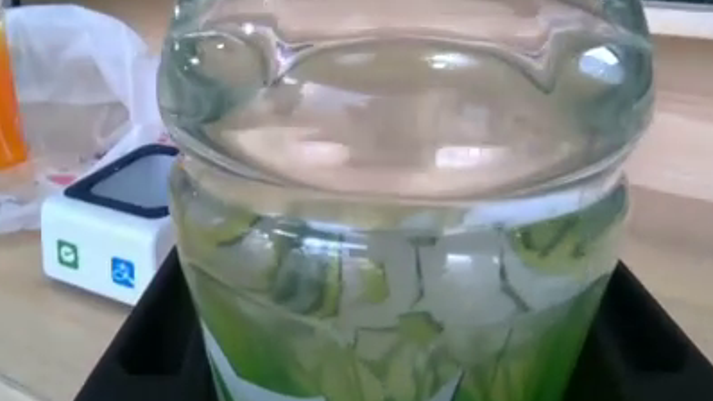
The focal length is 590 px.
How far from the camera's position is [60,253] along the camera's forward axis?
37.2 centimetres

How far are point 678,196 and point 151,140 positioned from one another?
0.504 metres

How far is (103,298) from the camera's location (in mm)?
372

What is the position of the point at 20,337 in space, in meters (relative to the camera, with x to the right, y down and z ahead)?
(-0.194, 0.079, 0.333)

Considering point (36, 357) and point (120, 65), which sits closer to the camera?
point (36, 357)

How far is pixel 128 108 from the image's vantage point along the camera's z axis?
0.636 m

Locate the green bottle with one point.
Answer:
(405, 256)

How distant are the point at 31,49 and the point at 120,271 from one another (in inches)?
15.23

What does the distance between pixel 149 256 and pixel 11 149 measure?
284 mm

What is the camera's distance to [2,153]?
1.730ft

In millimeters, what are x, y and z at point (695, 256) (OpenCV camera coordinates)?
(271, 45, 473)

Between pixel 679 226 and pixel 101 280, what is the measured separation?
1.555 feet

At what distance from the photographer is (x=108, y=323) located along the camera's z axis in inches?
13.74

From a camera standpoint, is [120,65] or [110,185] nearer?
[110,185]

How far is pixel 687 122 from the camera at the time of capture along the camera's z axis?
558 mm

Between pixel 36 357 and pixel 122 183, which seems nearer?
pixel 36 357

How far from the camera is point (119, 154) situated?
19.76 inches

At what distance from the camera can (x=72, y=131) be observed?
0.646m
